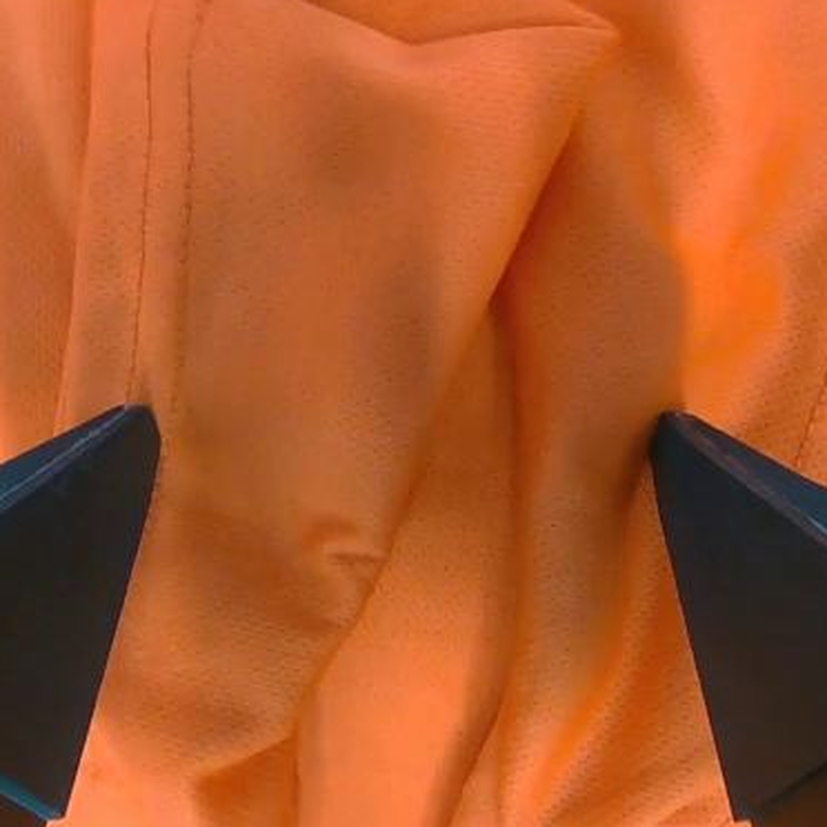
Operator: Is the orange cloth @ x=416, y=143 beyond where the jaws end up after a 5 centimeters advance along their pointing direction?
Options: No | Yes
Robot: No
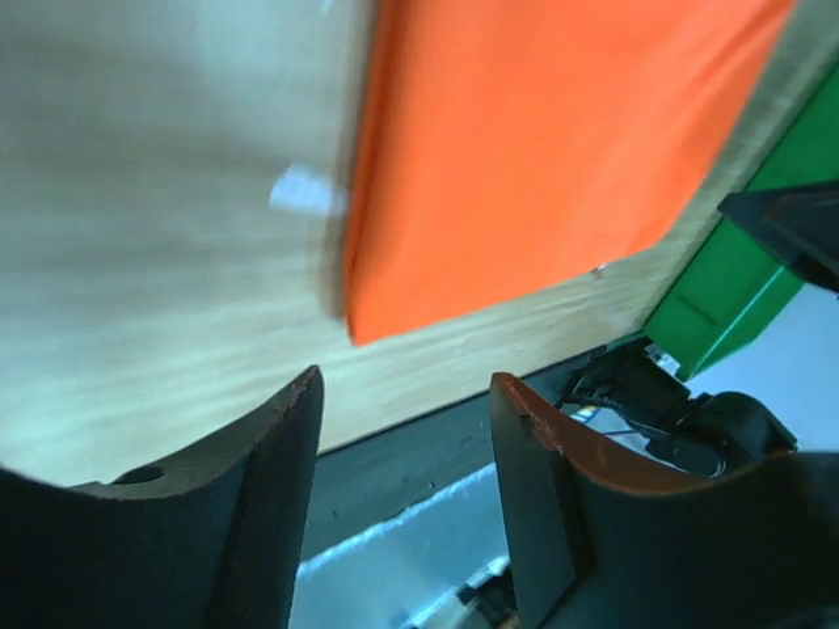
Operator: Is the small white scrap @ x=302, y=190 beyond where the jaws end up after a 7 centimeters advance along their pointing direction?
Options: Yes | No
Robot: No
